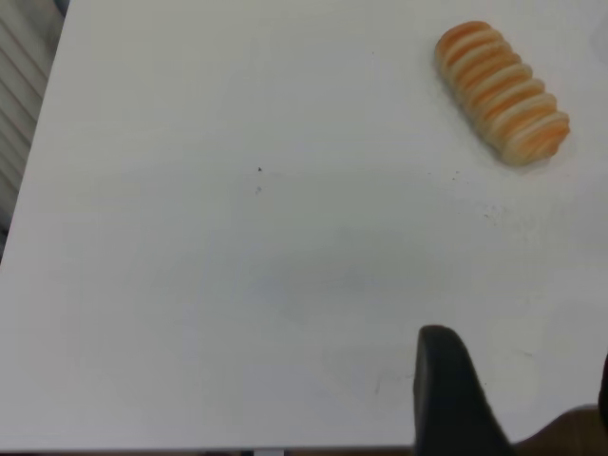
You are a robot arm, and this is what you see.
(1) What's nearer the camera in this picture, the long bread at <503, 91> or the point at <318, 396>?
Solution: the point at <318, 396>
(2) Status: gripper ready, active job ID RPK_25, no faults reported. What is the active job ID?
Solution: RPK_25
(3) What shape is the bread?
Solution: Oblong with ridges
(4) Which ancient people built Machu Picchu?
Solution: The Inca built Machu Picchu in the 15th century.
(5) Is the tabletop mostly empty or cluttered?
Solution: Mostly empty
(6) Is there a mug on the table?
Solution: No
